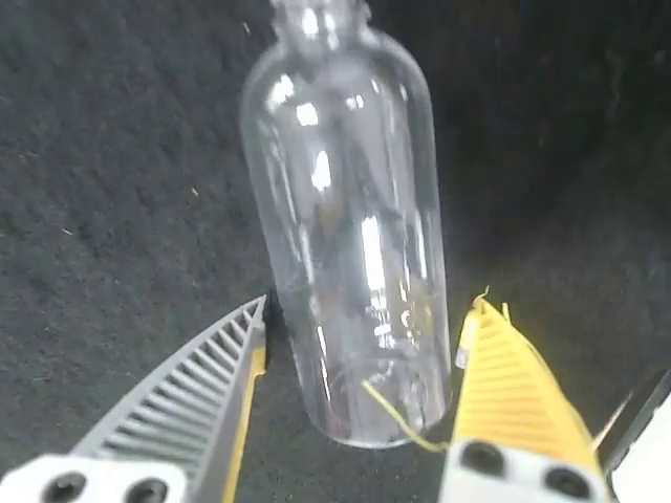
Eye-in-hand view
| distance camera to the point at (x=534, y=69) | 12.0 centimeters. |
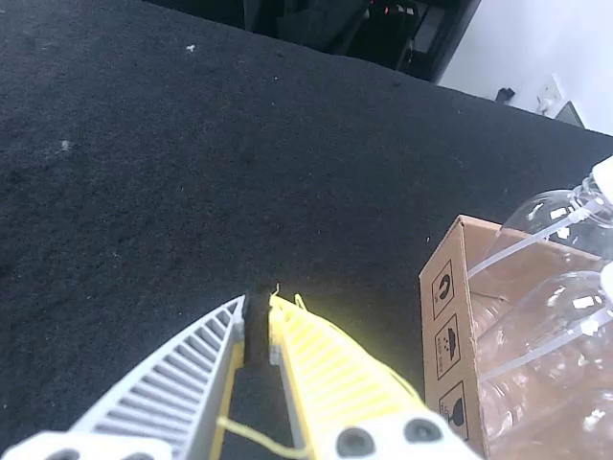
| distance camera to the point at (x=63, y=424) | 18.0 centimeters. |
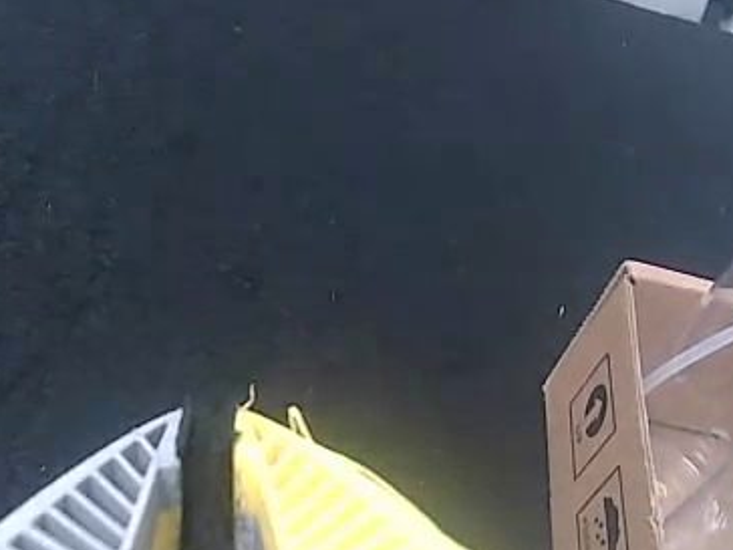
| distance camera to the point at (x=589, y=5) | 43.6 centimeters. |
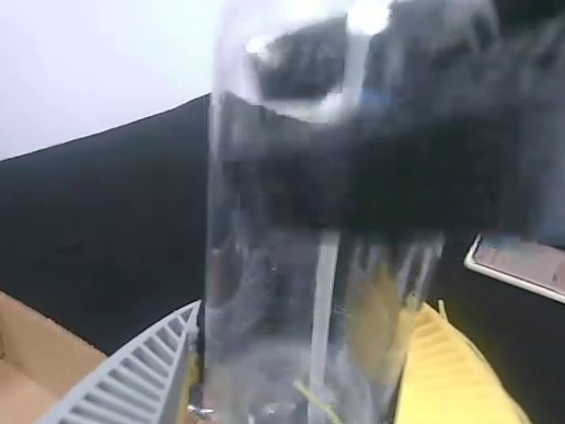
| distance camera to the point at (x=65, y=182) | 51.1 centimeters. |
